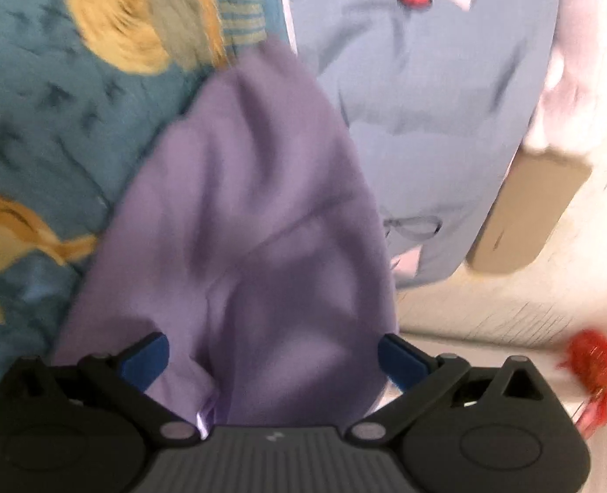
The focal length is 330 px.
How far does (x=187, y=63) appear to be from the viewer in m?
0.15

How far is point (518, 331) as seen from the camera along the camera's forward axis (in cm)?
119.6

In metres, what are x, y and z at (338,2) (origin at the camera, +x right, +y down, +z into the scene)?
(0.050, -0.294, 0.311)

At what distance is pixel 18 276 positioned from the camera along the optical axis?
0.231ft

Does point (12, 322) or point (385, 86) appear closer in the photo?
point (12, 322)

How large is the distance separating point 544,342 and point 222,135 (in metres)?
1.77

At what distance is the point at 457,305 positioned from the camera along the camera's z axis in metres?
1.11

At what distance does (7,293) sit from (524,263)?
99.2 cm

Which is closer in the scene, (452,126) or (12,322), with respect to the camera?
(12,322)

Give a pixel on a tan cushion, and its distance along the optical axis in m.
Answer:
[527,215], 0.618 m

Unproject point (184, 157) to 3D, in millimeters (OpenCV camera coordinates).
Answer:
(-56, -43, 144)

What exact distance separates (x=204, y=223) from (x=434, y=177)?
477 millimetres

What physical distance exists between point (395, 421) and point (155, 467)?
0.164ft

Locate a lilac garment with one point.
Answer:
[252, 197]

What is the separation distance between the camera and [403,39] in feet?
1.14

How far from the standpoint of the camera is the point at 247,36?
22.9cm

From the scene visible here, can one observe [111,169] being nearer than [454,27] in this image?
Yes

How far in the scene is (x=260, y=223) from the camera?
0.515 ft

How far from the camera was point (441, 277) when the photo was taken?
75.4 cm
